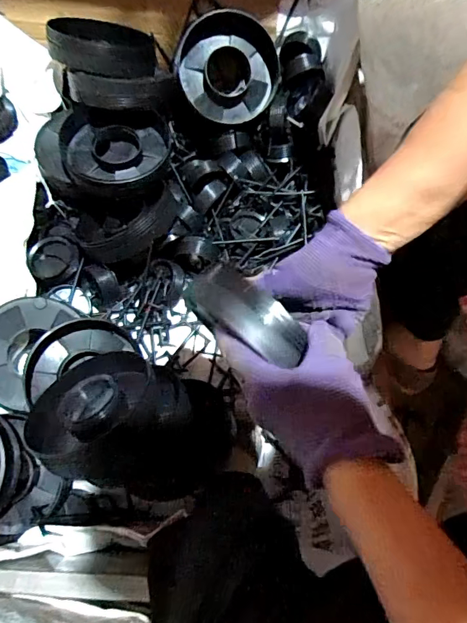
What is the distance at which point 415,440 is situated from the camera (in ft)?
2.283

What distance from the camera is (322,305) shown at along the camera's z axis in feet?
1.285

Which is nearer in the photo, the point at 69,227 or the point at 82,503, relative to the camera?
the point at 82,503

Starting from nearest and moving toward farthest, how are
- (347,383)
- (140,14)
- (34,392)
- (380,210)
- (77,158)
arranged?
(347,383) → (380,210) → (34,392) → (77,158) → (140,14)

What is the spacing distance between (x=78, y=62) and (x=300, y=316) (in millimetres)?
481

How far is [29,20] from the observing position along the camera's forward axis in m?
0.707

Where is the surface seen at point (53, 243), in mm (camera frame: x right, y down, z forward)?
(-271, -103, 669)

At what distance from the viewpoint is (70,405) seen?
0.513 metres

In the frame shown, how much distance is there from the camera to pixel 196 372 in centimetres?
65.6

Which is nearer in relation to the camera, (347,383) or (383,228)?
(347,383)

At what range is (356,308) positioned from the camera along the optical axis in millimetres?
391

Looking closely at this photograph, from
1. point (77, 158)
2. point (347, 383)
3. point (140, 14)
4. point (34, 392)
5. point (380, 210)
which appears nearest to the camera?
point (347, 383)

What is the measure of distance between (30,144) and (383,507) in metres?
0.694

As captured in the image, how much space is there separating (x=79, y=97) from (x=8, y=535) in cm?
59.2

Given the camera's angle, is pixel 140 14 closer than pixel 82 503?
No

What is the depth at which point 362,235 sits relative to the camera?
356mm

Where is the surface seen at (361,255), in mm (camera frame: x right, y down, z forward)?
(104, -46, 361)

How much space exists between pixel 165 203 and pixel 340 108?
284 millimetres

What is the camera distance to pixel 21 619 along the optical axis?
344 millimetres

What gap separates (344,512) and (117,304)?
0.484m

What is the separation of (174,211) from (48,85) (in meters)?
0.285

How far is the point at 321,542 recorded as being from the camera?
56.0 cm

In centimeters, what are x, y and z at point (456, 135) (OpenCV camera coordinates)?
(15.6, -12.4, 31.2)
